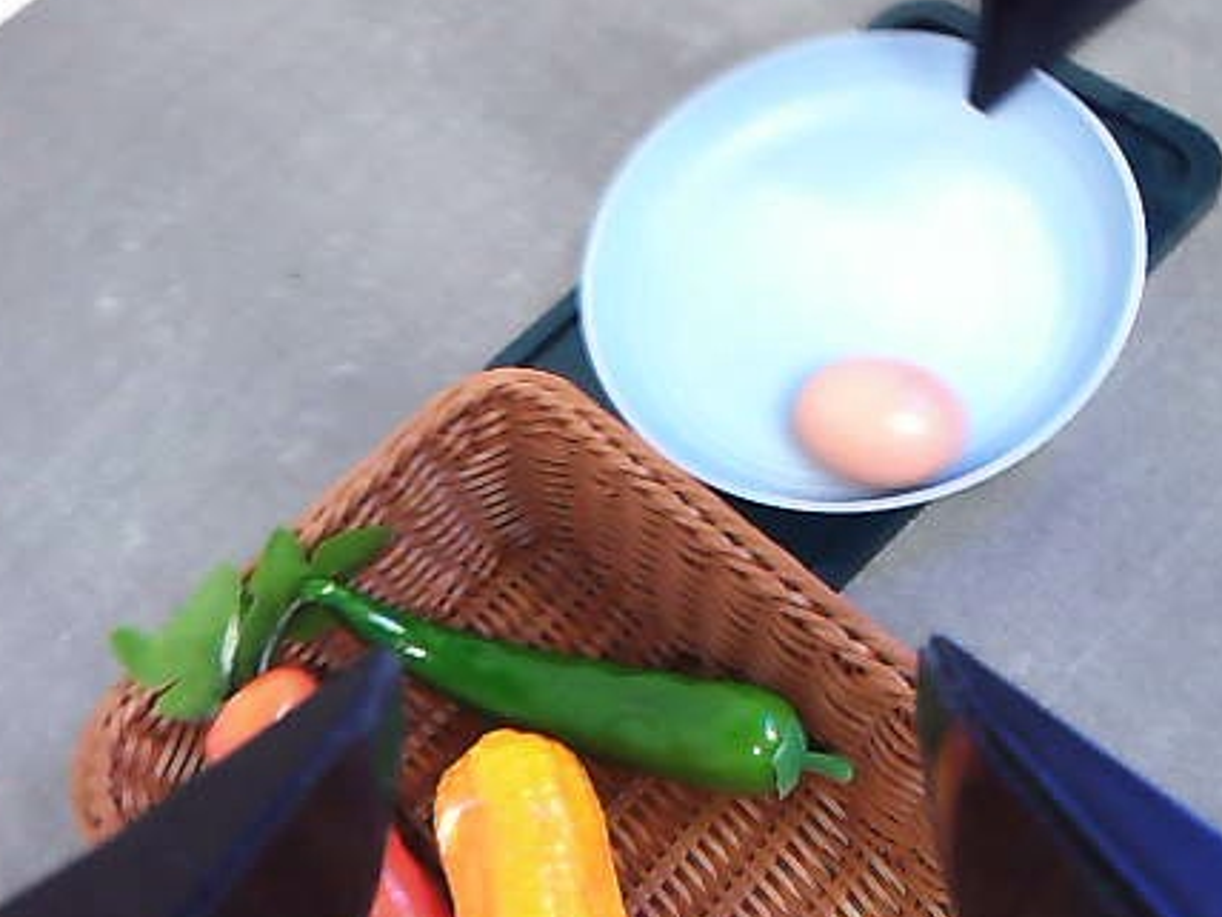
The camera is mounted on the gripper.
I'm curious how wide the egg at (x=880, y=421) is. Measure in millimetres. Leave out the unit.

59

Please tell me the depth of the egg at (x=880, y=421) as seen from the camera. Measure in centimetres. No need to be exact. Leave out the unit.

44

